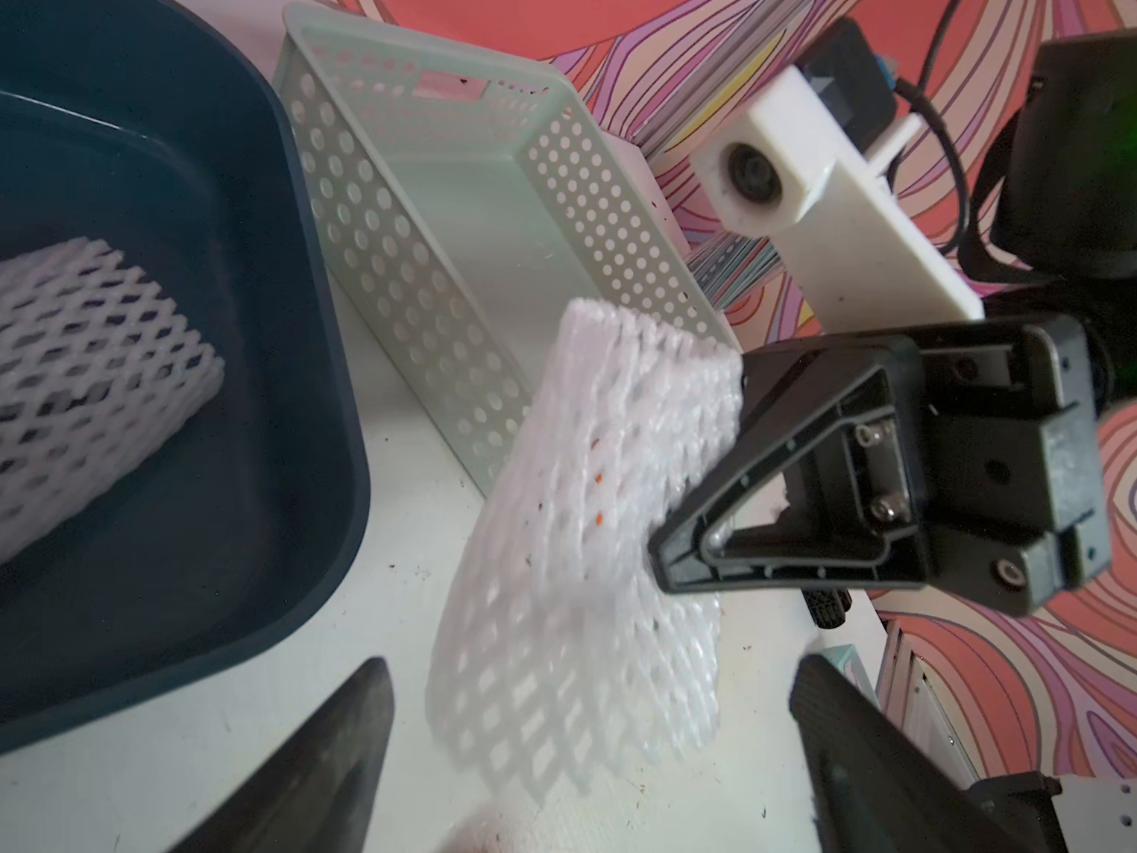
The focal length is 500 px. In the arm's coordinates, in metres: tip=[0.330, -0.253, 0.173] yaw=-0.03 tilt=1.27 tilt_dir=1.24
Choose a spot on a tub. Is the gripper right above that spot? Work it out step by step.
Tub: pixel (310, 348)
Where the gripper would land: (298, 755)
Error right in the picture ≈ -0.057 m (measured parallel to the ground, though from here the point appears right of the landing spot)
Error up in the picture ≈ 0.118 m
Picture right, in the arm's axes = (cos(yaw), sin(yaw)) = (cos(-0.03), sin(-0.03)) = (1.000, -0.030)
Picture up, in the arm's axes = (-sin(yaw), cos(yaw)) = (0.030, 1.000)
Move = error right * picture right + error up * picture up = -0.057 * (1.000, -0.030) + 0.118 * (0.030, 1.000) = (-0.053, 0.120) m
Goal = tip + move = (0.330, -0.253) + (-0.053, 0.120) = (0.277, -0.133) m
Length of the move = sqrt((-0.053)^2 + 0.120^2) = 0.131 m
Lined up (within 0.02 m)? 0.131 >= 0.02, so no
